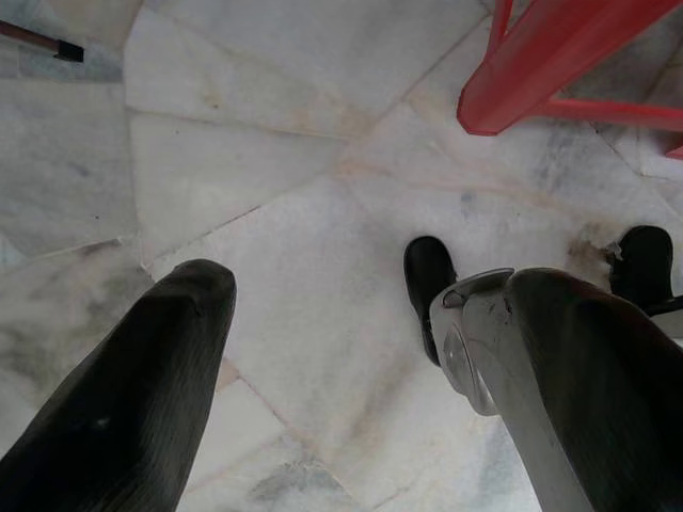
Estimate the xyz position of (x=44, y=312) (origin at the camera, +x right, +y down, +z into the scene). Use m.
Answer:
(-0.490, 0.093, 0.693)

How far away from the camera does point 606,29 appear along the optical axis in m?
0.310

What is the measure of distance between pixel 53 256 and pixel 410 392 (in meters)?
0.599

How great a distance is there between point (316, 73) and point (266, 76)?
7.5cm

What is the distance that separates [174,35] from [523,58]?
0.502 meters

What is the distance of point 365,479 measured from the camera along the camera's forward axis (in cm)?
67.3

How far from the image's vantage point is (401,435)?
662 mm

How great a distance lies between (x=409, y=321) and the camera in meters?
0.649

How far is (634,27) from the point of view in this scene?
299mm

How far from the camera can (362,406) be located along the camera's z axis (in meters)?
0.662

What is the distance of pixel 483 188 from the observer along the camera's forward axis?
63.0 centimetres

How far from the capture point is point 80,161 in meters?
0.667

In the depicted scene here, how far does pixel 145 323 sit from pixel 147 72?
0.700 metres

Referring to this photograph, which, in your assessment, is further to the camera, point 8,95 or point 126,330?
point 8,95

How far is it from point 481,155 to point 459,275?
17.8 centimetres

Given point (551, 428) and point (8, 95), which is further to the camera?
point (8, 95)

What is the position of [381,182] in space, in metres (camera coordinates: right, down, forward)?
(0.050, -0.105, 0.638)

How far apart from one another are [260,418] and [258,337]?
13.0cm

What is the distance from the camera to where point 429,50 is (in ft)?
2.023

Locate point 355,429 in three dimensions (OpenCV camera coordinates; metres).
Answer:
(0.013, 0.270, 0.666)
